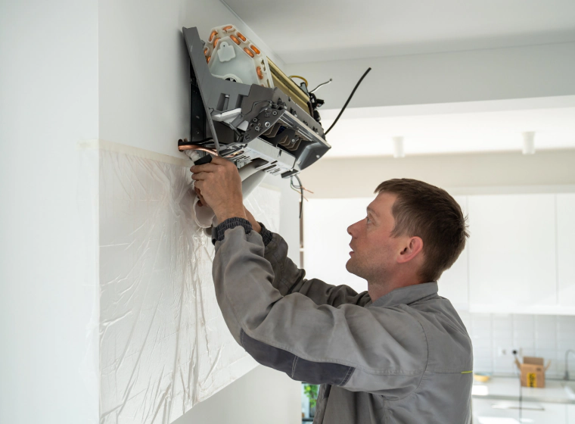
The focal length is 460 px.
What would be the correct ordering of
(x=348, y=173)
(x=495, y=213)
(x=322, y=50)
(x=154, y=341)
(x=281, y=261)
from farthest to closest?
(x=348, y=173)
(x=495, y=213)
(x=322, y=50)
(x=281, y=261)
(x=154, y=341)

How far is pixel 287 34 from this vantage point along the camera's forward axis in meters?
1.47

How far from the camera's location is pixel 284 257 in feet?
3.90

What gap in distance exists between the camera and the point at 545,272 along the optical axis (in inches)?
123

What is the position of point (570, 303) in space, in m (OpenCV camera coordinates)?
(1.90, 0.62, 3.12)

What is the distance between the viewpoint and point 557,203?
3.14m

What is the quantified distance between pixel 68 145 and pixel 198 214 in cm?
34

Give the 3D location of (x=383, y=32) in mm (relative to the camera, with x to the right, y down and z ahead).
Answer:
(304, -566, 1458)

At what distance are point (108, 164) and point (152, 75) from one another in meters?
0.24

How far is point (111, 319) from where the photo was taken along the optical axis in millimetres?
733

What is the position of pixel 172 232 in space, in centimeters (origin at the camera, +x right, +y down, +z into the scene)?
(-23, 4, 93)

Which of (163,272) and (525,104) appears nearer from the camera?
(163,272)

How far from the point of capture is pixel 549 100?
160 cm

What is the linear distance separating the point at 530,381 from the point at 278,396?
254 centimetres

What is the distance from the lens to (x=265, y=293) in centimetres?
81

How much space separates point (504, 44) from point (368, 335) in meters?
1.24

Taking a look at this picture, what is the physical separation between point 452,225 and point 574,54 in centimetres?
93

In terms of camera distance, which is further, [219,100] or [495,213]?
[495,213]

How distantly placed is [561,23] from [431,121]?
4.03 ft

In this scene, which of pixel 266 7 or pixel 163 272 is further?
pixel 266 7

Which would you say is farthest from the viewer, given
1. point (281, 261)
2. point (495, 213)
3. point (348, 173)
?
point (348, 173)

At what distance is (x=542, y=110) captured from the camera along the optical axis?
237 cm

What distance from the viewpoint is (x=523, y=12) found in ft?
4.30
